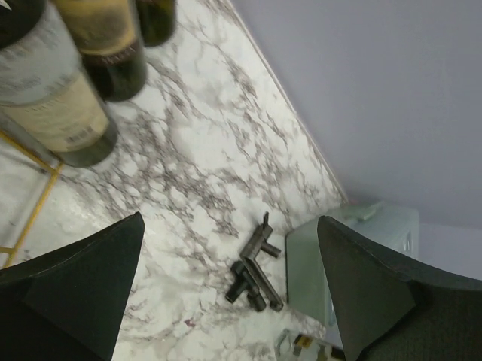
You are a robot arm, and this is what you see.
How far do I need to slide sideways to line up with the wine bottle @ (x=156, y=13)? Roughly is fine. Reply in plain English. From here, 9 cm to the left.
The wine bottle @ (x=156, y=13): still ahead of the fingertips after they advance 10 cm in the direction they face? Yes.
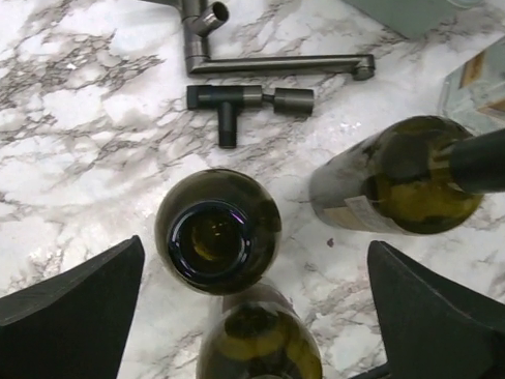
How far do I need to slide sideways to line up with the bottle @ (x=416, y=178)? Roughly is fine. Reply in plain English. From here, 8 cm to the right.
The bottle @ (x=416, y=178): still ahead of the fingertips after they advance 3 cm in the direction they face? Yes.
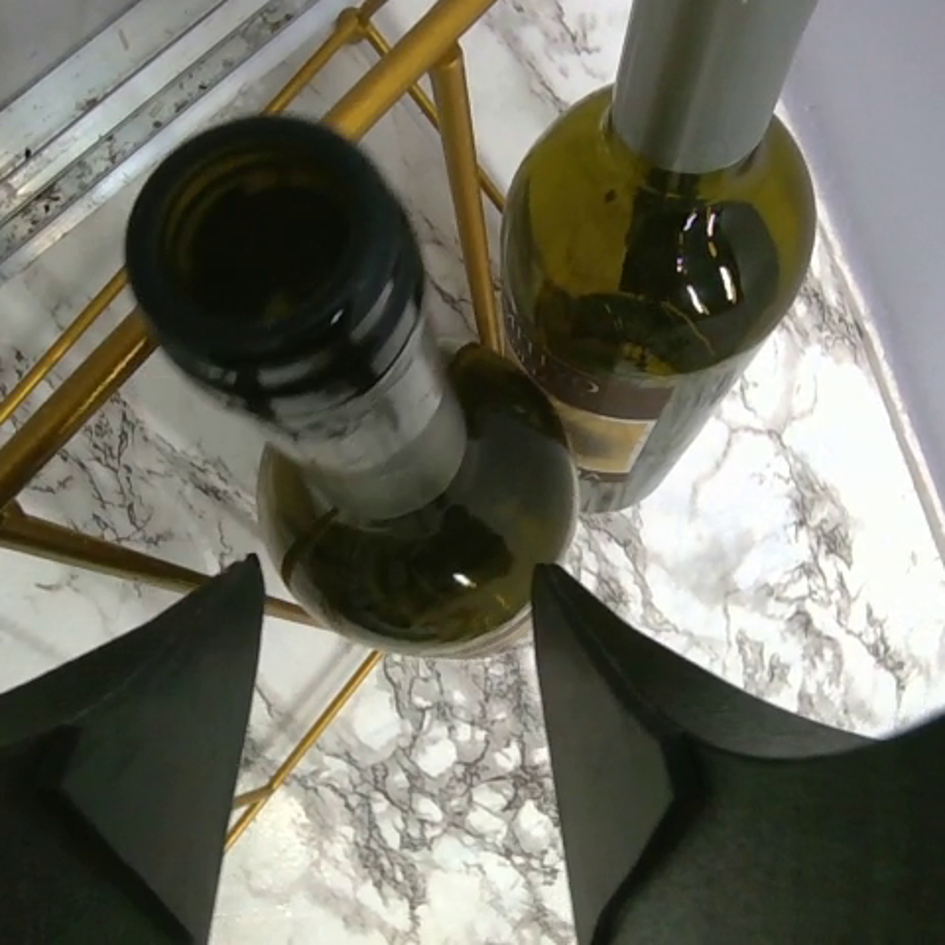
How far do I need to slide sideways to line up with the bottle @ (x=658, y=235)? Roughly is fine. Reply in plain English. From here, 5 cm to the right.
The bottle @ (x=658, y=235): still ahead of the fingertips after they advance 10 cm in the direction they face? No.
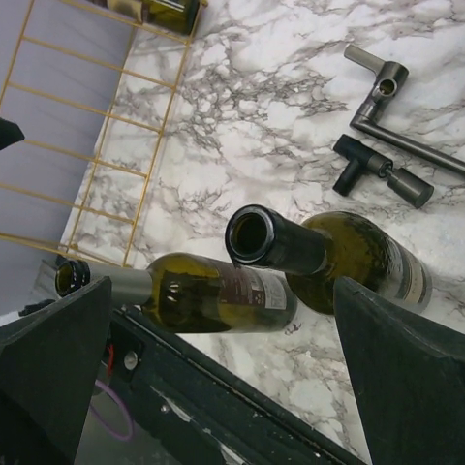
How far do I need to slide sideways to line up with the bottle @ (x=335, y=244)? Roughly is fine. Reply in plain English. From here, 7 cm to the right.
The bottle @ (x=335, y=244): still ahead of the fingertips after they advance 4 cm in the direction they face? Yes.
